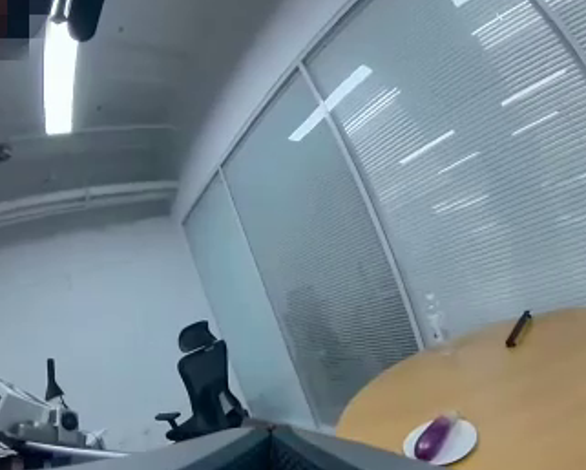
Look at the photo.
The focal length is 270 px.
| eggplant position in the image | (433, 439) |
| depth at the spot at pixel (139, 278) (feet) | 9.3 |
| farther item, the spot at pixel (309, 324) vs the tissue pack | tissue pack not visible |
